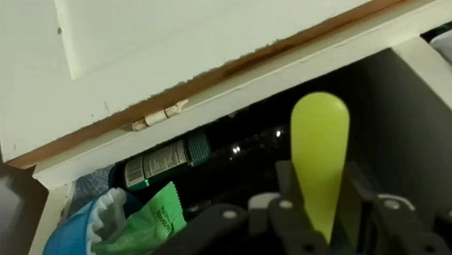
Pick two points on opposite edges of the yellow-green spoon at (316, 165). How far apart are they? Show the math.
Real span: about 2.0 cm
Endpoints: (293, 163), (342, 169)
Span in the image = sqrt((342 - 293)^2 + (169 - 163)^2) = 49 px
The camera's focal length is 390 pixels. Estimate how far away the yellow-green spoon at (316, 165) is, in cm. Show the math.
Depth = focal length * real span / span in the image = 390 * 2.0 / 49 = 15.9 cm
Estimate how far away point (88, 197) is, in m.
0.356
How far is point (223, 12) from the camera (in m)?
0.288
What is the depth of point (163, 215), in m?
0.317
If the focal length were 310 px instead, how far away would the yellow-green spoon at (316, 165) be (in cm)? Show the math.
Depth = focal length * real span / span in the image = 310 * 2.0 / 49 = 12.7 cm
